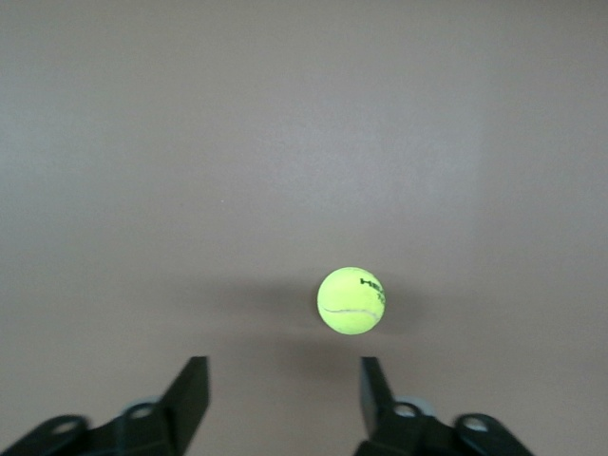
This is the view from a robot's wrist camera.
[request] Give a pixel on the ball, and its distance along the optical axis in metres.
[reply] <351, 300>, 0.338 meters
